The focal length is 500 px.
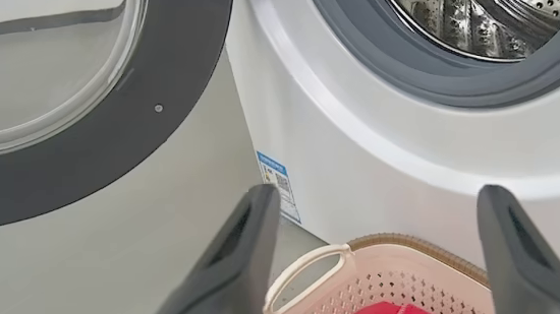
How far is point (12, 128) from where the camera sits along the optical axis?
0.48 metres

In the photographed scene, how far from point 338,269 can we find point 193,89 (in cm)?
24.5

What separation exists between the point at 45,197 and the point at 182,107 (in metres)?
0.15

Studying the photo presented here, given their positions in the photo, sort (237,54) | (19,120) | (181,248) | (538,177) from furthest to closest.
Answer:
(181,248)
(237,54)
(19,120)
(538,177)

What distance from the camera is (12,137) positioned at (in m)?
0.48

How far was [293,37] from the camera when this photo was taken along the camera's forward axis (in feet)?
1.81

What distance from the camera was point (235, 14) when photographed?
0.59 m

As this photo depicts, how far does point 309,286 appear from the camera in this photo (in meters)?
0.57

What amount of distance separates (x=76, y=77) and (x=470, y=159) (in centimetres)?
36.9

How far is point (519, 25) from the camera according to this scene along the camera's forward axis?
65.5 cm

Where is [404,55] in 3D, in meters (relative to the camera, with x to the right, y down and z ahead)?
(0.120, -0.099, 0.469)

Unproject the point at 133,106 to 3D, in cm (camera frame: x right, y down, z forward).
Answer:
(-14.3, -5.1, 52.0)

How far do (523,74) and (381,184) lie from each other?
21.7 cm

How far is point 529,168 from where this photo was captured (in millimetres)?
391

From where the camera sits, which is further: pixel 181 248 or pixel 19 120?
pixel 181 248

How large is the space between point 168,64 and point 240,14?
0.390 ft

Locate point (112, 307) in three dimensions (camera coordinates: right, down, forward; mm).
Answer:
(-222, 202, 730)

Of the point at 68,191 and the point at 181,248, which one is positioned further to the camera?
the point at 181,248

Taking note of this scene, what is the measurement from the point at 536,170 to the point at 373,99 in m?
0.18

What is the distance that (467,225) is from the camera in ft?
1.50

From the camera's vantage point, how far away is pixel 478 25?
2.184ft

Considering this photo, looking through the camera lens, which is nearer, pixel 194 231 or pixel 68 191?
pixel 68 191

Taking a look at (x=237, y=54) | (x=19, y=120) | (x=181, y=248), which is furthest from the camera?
(x=181, y=248)
